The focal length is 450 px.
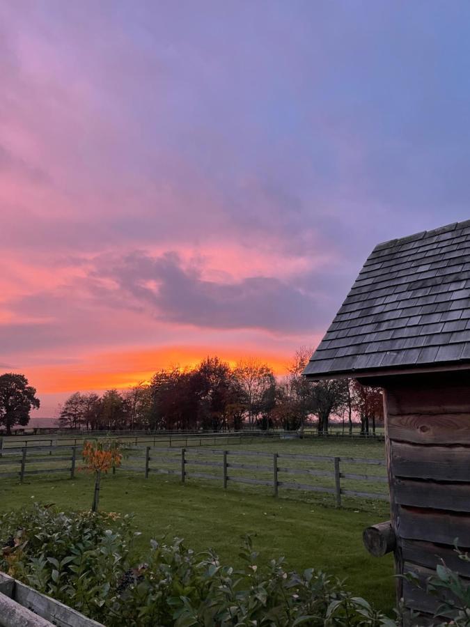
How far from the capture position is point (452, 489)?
15.9 ft

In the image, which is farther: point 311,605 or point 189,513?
point 189,513

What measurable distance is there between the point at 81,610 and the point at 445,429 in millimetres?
3913

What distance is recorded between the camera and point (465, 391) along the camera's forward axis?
486 centimetres

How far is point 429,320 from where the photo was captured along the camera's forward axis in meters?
5.60

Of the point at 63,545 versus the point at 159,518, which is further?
the point at 159,518

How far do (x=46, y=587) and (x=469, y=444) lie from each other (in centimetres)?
437

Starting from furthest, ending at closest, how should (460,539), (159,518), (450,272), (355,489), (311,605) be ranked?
(355,489), (159,518), (450,272), (460,539), (311,605)

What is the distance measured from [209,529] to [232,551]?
171 centimetres

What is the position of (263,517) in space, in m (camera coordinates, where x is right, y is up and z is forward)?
(0.70, -5.04, 11.19)

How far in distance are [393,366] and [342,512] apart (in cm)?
820

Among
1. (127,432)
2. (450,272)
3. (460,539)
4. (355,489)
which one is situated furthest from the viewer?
(127,432)

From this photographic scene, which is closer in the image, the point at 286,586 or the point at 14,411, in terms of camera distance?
the point at 286,586

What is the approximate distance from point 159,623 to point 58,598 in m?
1.25

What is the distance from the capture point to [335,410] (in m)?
66.1

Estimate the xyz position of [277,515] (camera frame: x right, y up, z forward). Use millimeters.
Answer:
(1079, -5120, 11516)

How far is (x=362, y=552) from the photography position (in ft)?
27.9

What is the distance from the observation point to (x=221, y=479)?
18.0 meters

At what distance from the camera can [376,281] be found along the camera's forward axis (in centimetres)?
729

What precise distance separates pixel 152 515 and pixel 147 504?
5.26ft

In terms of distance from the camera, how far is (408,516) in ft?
17.0

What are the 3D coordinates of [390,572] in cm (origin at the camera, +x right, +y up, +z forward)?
(259, -429, 753)

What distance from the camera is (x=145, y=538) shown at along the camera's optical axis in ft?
29.9
